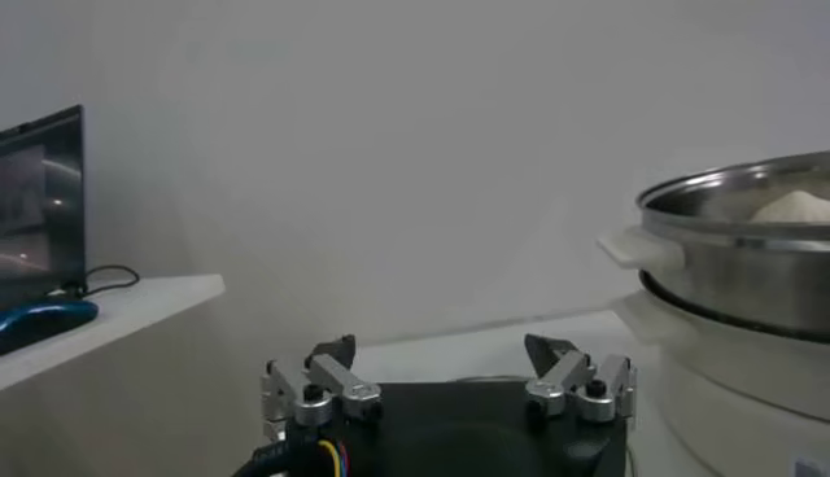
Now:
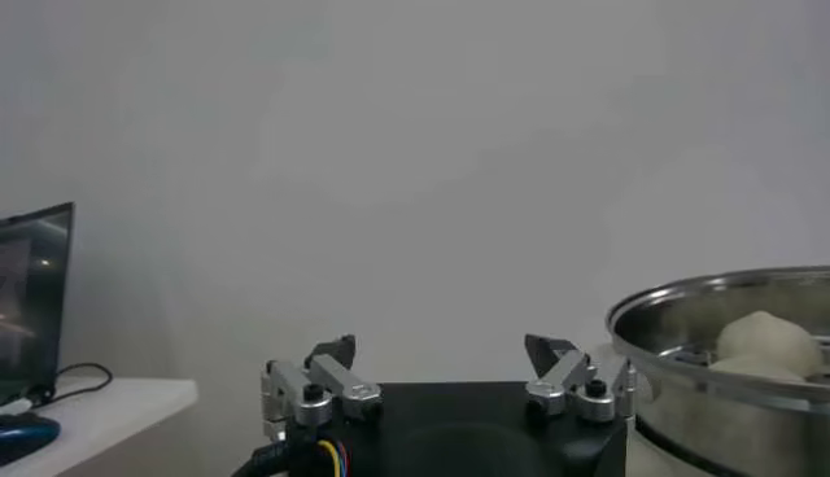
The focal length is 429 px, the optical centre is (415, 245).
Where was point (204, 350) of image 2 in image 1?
[225, 260]
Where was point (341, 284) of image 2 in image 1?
[359, 191]
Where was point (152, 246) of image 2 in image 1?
[165, 156]
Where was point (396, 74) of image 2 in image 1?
out of view
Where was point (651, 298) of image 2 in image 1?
[686, 185]
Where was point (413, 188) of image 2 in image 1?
[431, 87]
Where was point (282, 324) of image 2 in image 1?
[300, 233]
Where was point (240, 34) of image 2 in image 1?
out of view
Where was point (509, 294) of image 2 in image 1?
[529, 198]
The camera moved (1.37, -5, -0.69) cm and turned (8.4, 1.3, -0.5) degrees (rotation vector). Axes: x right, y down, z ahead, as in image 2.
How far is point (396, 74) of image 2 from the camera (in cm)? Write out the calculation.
Match in image 1: out of view, so can't triangulate
Estimated depth ≈ 65.7 cm
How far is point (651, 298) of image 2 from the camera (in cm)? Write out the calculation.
Match in image 1: (686, 185)
Lens distortion: small
With the camera's turn undone = (686, 185) rotated by (-8.4, -1.3, 0.5) degrees = (670, 251)
Parallax in y = 251 - 298 = -47 px
Pixels from centre = 251 - 245 = 6 px
Depth = (focal length × move down - pixels from centre × move ahead) / parallax = (429 × (-5) - 6 × (-0.69)) / (-47) = (-2145 - (-4.14)) / (-47) = -2140.86 / (-47) = 45.6 cm
